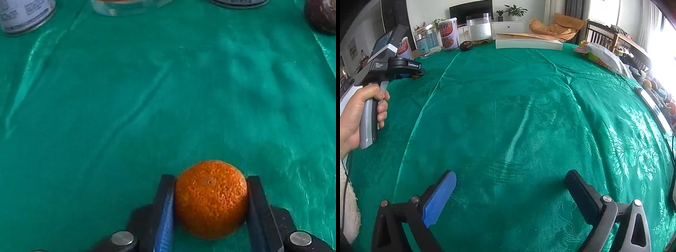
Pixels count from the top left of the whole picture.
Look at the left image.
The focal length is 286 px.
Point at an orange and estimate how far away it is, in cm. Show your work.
Pixel: (211, 199)
Edge pixels: (175, 199), (248, 199)
Apparent size = 248 - 175 = 73 px
True size ~ 2.8 cm
Depth = focal length * true size / apparent size = 286 * 2.8 / 73 = 11.0 cm
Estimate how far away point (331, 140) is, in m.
0.14
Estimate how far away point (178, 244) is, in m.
0.11
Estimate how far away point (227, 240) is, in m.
0.11
